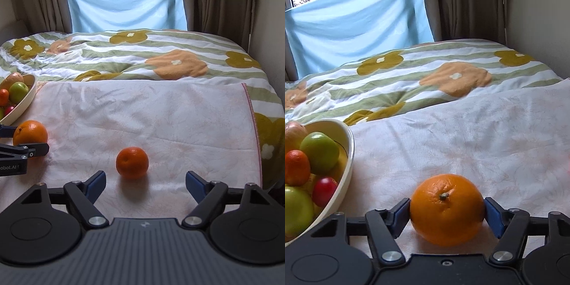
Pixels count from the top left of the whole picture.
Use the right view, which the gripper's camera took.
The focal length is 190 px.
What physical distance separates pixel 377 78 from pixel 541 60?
3.036 feet

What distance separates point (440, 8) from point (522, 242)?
144.7 cm

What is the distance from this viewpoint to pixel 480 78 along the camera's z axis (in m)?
0.701

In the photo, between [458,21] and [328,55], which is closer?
[458,21]

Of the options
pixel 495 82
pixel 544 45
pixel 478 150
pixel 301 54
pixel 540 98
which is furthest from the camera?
pixel 301 54

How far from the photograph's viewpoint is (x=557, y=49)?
2.416ft

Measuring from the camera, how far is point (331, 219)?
87 mm

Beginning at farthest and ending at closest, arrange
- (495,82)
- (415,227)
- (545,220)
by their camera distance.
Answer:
(495,82) → (415,227) → (545,220)

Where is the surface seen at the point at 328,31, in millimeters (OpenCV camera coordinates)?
(-770, -860, 1106)

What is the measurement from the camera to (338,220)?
87mm

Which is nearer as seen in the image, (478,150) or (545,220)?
(545,220)

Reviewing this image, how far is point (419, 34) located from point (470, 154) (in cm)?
142.4

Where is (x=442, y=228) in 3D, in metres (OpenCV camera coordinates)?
(0.009, 0.057, 0.115)

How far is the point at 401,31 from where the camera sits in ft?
4.162

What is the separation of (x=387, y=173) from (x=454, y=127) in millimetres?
104

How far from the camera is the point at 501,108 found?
0.863 ft

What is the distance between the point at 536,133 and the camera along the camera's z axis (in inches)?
8.60

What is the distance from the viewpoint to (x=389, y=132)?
0.257 meters

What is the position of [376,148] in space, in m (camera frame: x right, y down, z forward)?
(-0.066, 0.008, 0.237)

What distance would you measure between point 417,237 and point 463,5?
1.425 m

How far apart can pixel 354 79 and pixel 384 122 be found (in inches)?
28.64

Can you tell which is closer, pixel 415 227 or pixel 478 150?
pixel 415 227

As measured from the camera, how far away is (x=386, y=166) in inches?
8.44
